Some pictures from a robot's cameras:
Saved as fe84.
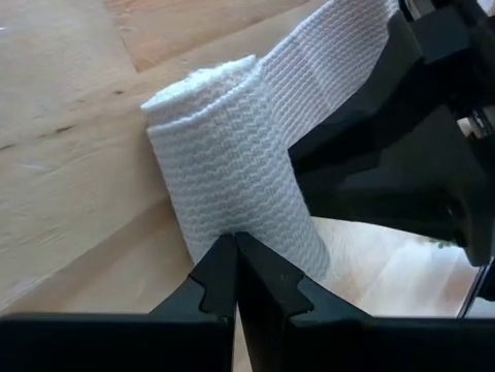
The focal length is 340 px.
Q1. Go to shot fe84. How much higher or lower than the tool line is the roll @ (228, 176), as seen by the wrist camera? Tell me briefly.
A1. You need 2.3 cm up.

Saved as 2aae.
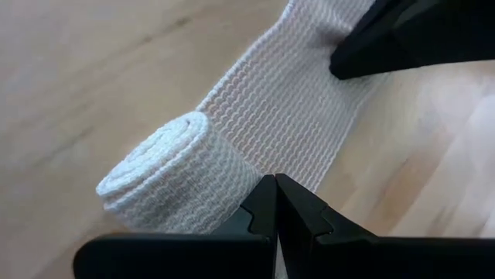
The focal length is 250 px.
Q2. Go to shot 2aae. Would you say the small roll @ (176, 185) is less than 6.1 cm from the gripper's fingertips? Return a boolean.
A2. true

